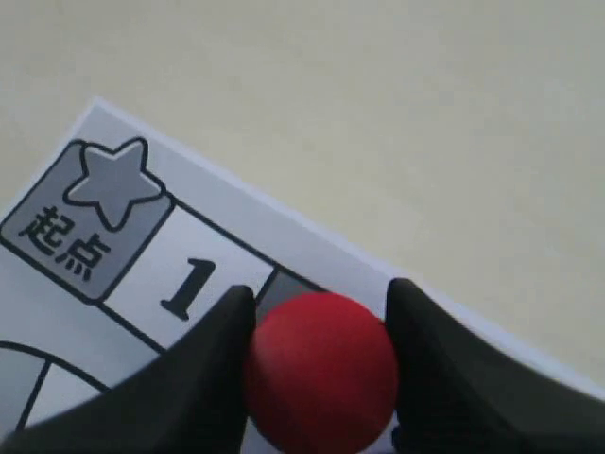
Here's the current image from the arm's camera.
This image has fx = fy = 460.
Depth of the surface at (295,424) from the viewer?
~9.2 centimeters.
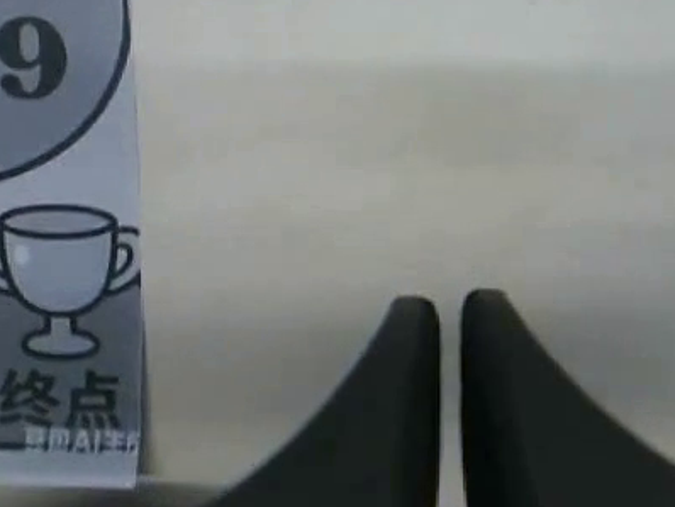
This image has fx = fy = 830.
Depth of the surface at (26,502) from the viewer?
~25.7 centimeters.
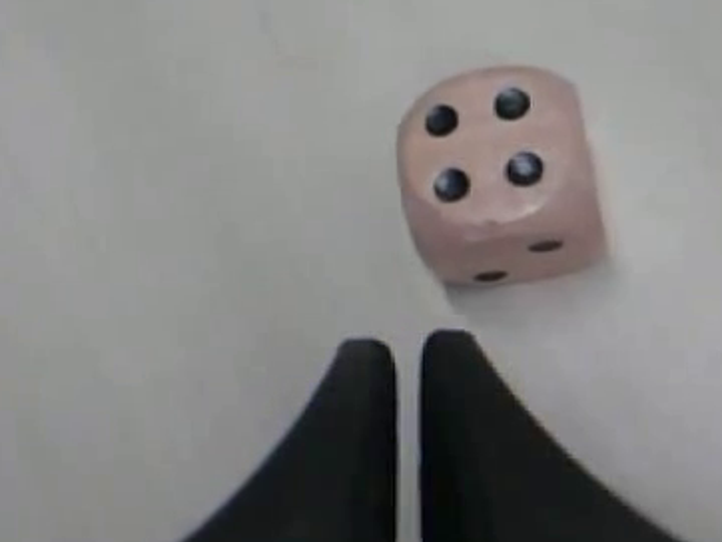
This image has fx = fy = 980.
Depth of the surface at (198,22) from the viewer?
~21.0 centimeters.
